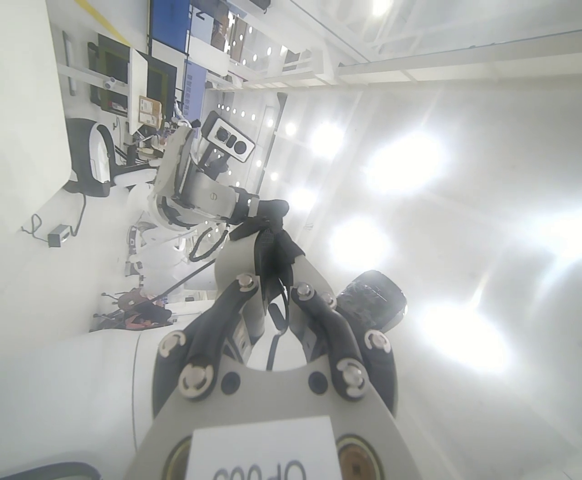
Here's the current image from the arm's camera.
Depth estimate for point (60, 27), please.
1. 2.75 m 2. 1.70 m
2
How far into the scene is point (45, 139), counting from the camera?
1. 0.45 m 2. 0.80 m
1
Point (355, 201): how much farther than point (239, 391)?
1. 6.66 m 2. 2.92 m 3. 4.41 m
3
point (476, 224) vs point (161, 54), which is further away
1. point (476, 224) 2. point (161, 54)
2
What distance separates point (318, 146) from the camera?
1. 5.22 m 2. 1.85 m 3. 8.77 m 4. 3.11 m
1
